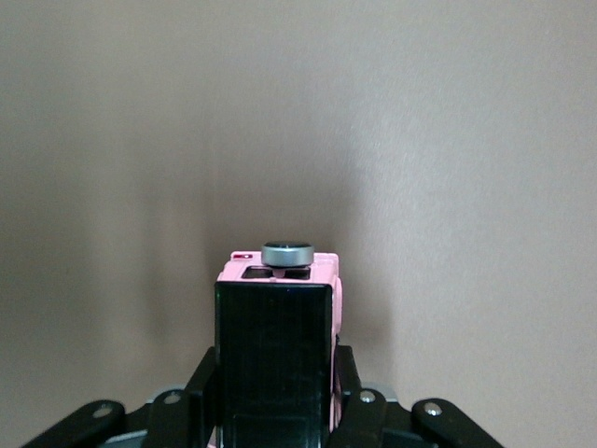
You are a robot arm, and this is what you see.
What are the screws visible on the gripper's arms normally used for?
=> They are normally used to fasten parts together.
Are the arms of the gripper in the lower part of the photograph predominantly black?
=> Yes, they are black.
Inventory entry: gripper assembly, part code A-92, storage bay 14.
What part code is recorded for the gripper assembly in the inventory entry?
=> The recorded part code is A-92.
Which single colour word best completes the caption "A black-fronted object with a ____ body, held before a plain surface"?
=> Pink
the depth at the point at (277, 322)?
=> 12.1 centimeters
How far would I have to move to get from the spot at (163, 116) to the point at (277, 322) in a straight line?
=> 11.7 centimeters
